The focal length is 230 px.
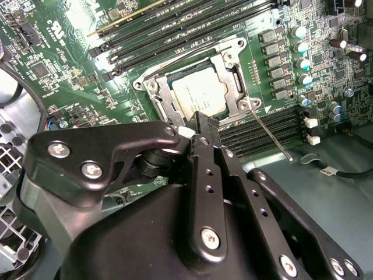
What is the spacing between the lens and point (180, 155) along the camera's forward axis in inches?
4.48

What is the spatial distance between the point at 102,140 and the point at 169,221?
37 mm

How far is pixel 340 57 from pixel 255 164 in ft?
0.407

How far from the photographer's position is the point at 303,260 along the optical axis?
8.8 centimetres

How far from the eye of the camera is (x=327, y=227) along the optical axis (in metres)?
0.165

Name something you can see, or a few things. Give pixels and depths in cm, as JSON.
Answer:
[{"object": "cpu cover", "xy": [233, 71], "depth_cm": 19.9}, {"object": "thin metal locking lever", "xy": [271, 135], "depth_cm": 22.1}]

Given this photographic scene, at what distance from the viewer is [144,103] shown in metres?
0.216

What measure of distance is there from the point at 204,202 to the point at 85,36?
0.176m

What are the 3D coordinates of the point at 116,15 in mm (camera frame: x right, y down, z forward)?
(-54, -97, 179)

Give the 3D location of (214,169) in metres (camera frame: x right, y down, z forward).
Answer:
(0.012, 0.013, 0.100)

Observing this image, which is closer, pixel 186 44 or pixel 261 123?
pixel 186 44

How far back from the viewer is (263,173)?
12.3 cm

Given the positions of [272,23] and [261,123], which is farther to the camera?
[261,123]

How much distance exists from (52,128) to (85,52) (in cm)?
8.7

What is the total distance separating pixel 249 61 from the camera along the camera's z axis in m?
0.196

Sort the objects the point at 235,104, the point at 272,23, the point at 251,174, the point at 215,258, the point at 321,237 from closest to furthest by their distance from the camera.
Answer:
1. the point at 215,258
2. the point at 321,237
3. the point at 251,174
4. the point at 272,23
5. the point at 235,104

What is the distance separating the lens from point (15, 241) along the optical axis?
217mm

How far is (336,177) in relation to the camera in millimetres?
197
